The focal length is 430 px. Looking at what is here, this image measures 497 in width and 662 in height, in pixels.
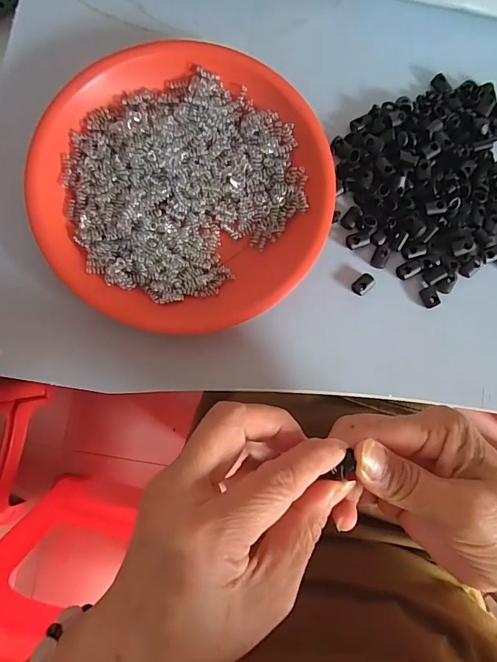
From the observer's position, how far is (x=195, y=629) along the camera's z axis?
159 millimetres

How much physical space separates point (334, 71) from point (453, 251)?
164mm

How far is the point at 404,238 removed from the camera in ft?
0.990

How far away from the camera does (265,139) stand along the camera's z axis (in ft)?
0.979

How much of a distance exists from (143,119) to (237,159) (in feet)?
0.222

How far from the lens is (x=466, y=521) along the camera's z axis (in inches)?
7.33

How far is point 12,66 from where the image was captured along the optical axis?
300 millimetres

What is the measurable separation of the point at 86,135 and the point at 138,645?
0.948ft

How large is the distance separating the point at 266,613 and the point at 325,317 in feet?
0.608

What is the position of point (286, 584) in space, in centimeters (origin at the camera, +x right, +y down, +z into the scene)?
(1.6, 10.7, 18.0)

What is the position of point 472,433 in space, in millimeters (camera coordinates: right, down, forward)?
(111, 51, 212)

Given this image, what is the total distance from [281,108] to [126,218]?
0.132 metres

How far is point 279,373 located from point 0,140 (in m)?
0.255

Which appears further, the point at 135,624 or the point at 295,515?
the point at 295,515

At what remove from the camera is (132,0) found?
318 millimetres

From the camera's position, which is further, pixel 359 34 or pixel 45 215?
pixel 359 34

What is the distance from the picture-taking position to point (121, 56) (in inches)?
11.49

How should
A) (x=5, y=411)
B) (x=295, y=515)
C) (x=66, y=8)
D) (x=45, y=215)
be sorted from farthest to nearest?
(x=5, y=411)
(x=66, y=8)
(x=45, y=215)
(x=295, y=515)

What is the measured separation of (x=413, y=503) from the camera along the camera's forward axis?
197mm

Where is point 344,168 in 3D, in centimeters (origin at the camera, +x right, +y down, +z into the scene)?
(7.0, -11.9, 31.2)

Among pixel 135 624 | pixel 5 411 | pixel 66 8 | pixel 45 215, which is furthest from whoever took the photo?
pixel 5 411

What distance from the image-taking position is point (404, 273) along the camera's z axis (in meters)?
0.304
